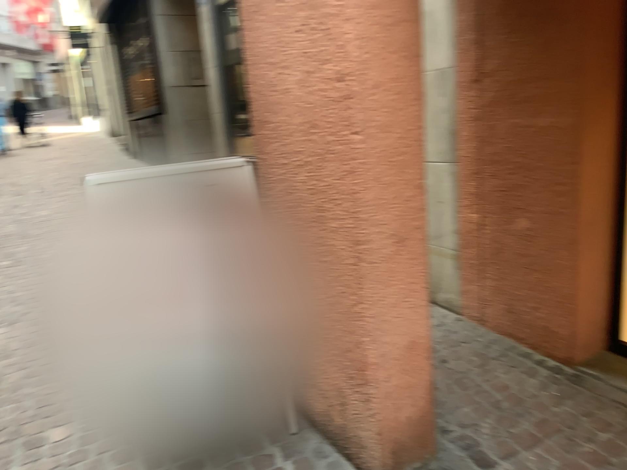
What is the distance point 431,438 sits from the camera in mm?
2025

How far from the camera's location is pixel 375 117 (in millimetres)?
1630

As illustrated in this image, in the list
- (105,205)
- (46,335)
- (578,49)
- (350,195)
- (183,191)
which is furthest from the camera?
(46,335)

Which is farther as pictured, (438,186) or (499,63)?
(438,186)

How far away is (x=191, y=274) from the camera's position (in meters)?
2.06

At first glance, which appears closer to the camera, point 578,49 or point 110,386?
point 578,49

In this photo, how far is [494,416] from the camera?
85.1 inches

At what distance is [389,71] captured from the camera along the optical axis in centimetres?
162

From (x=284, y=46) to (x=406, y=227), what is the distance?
0.74m

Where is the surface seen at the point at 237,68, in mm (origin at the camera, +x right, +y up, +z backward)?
(-279, 660, -2055)

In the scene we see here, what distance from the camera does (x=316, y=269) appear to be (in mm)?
1834

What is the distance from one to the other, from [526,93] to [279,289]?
1413 millimetres

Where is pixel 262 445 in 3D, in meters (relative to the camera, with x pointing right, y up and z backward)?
(-0.19, -0.85, -2.09)

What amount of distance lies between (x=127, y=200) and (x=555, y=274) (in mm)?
1922

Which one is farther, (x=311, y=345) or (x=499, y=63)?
(x=499, y=63)

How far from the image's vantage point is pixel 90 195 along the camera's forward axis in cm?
194

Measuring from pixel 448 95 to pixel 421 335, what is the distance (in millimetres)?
1385

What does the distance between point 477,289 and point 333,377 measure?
1244 millimetres

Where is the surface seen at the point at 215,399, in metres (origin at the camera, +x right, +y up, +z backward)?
(-0.43, -0.76, -2.42)

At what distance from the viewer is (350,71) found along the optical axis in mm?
1587

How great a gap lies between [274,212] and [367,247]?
474 mm

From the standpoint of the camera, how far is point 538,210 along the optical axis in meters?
2.40

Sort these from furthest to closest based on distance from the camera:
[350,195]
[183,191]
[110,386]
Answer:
1. [110,386]
2. [183,191]
3. [350,195]
